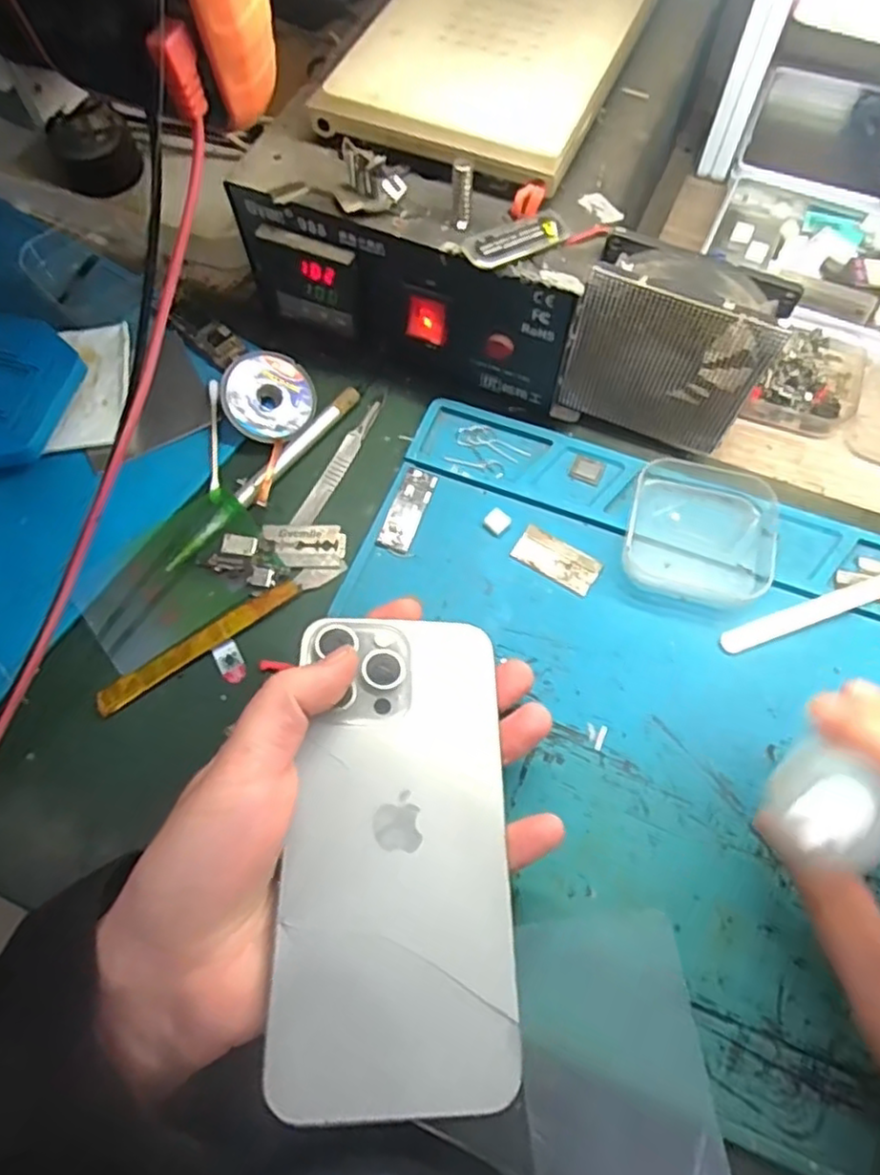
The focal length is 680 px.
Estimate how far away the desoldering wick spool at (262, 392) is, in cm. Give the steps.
Opposite edges: (219, 397), (316, 397)
Physical size parallel to the image plane ~ 4.9 cm
Size in the image = 316 - 219 = 97 px
Depth = focal length * physical size / size in the image = 680 * 4.9 / 97 = 34.4 cm
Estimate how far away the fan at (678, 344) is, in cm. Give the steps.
Opposite edges: (575, 310), (766, 372)
Physical size parallel to the image plane ~ 8.9 cm
Size in the image = sqrt((766 - 575)**2 + (372 - 310)**2) = 201 px
Depth = focal length * physical size / size in the image = 680 * 8.9 / 201 = 30.1 cm
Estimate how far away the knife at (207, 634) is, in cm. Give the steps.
Opposite edges: (100, 716), (343, 566)
Physical size parallel to the image plane ~ 12.6 cm
Size in the image = sqrt((343 - 100)**2 + (716 - 566)**2) = 286 px
Depth = focal length * physical size / size in the image = 680 * 12.6 / 286 = 30.0 cm
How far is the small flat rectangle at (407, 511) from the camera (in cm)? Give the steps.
Opposite edges: (424, 470), (390, 551)
Physical size parallel to the image plane ~ 4.2 cm
Size in the image = sqrt((424 - 390)**2 + (551 - 470)**2) = 88 px
Depth = focal length * physical size / size in the image = 680 * 4.2 / 88 = 32.5 cm
